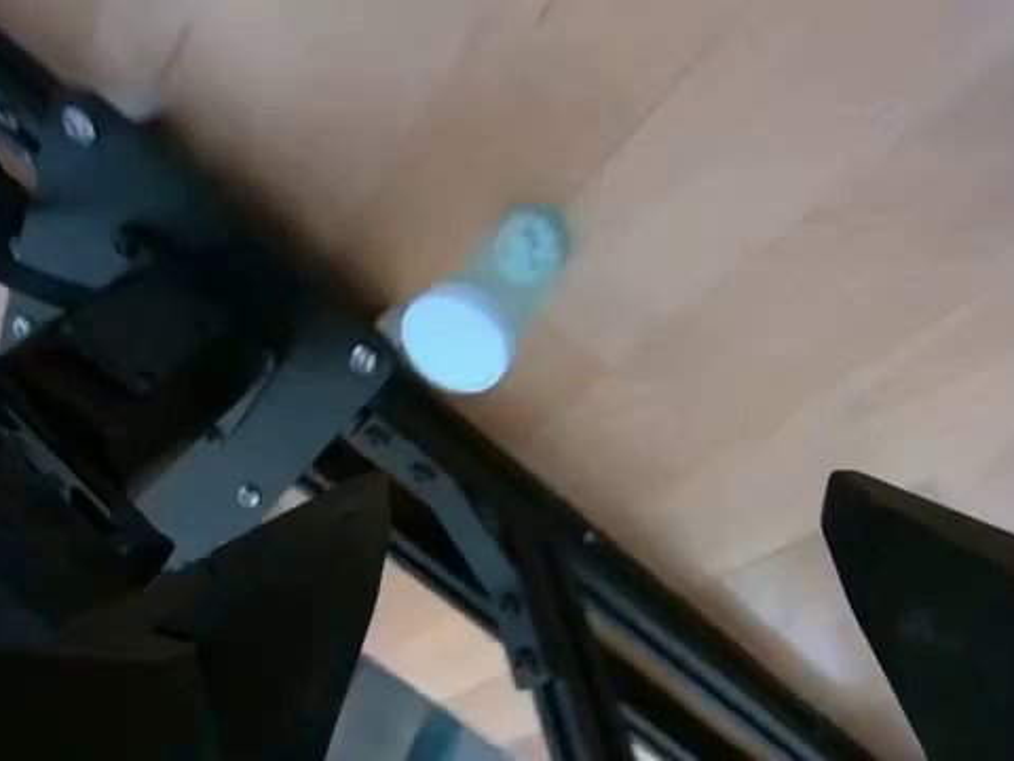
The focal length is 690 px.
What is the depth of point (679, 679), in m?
0.28
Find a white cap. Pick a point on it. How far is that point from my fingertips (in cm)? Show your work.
Where the fingertips would meet: pixel (601, 507), depth ~ 11.0 cm
White cap: pixel (459, 337), depth ~ 16.0 cm
Forward = object depth - fingertip depth = 16.0 - 11.0 = 5.0 cm
Right of the fingertips ~ -2.9 cm
Down from the fingertips ~ -3.1 cm
Distance = sqrt(forward**2 + right**2 + down**2) = sqrt(5.0**2 + (-2.9)**2 + (-3.1)**2) = 6.6 cm
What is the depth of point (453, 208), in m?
0.21
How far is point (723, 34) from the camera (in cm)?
16.2
